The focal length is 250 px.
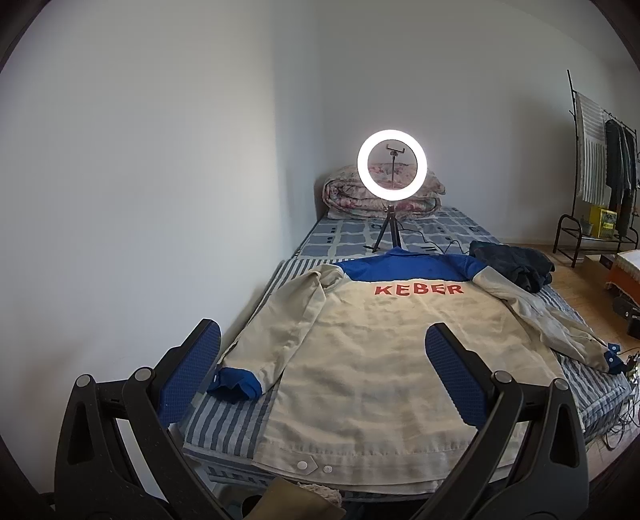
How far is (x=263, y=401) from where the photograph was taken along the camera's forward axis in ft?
1.242

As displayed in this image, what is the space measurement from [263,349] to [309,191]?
1033 millimetres

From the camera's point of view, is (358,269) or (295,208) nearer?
(358,269)

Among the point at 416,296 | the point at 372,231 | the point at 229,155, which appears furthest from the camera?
the point at 372,231

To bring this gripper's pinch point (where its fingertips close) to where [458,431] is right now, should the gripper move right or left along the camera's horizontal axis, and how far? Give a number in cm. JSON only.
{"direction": "right", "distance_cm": 21.8}

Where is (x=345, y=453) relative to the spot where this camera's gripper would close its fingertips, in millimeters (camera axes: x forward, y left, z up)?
(140, -37, -258)

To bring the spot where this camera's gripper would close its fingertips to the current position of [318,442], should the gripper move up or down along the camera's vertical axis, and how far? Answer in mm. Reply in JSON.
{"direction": "down", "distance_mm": 252}

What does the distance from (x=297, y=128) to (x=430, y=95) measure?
1308 mm

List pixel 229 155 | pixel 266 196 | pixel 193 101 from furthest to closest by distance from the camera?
pixel 266 196 → pixel 229 155 → pixel 193 101

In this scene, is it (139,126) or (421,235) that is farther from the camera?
(421,235)

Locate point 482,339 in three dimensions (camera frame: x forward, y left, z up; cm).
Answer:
(45.2, -37.2, -20.0)

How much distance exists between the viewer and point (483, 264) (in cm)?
65.0

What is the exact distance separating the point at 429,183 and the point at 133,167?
1.430 m

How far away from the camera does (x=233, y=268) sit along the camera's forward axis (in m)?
0.589

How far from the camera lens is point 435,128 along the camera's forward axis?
5.473 feet

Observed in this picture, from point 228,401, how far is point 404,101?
2.127 meters

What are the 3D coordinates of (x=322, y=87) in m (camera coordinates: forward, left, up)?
(1.685, -0.017, 1.353)

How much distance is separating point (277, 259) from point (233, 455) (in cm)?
69.0

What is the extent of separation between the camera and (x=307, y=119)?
1263mm

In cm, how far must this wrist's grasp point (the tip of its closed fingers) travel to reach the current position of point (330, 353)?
39.6

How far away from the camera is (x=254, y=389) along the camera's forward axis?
378mm

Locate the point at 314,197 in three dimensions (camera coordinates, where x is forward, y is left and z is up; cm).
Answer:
(150.0, 3.7, 34.5)

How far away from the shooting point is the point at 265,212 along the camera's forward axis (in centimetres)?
78.0

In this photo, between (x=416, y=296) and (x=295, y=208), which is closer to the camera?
(x=416, y=296)

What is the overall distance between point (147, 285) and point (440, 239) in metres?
1.203

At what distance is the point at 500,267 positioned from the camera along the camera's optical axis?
648 mm

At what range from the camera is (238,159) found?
0.583m
